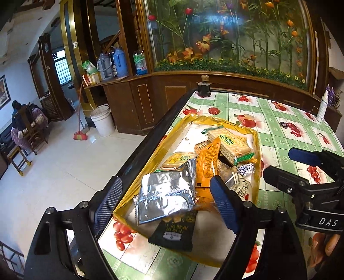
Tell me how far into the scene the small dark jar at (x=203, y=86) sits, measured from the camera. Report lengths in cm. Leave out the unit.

52.1

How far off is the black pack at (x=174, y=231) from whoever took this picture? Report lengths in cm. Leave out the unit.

13.4

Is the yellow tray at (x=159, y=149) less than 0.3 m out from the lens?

Yes.

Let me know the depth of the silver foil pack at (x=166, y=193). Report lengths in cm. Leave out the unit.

15.3

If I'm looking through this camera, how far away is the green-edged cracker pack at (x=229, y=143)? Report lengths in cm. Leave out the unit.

20.9

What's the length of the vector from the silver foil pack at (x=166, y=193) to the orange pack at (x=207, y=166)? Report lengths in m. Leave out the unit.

0.089

